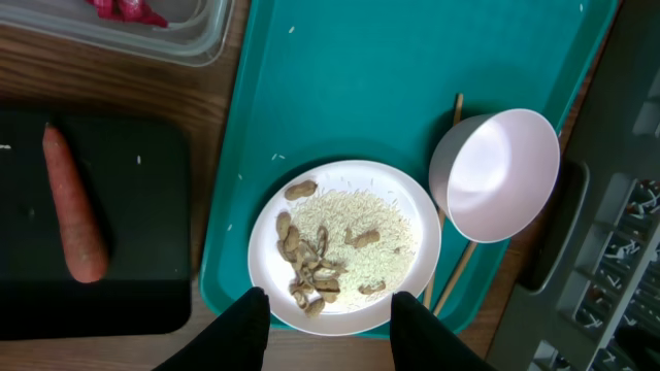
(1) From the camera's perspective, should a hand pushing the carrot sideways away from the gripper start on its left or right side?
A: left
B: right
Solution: B
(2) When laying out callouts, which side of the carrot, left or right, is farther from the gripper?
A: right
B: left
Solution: B
